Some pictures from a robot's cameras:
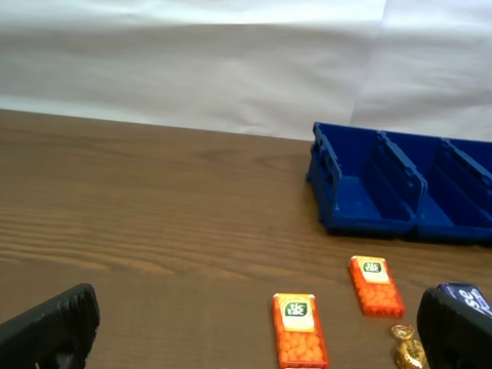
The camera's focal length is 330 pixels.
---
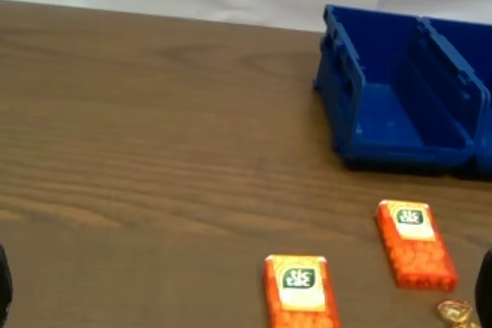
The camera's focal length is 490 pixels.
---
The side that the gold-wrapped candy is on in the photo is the right.
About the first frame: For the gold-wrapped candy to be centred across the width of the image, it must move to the left.
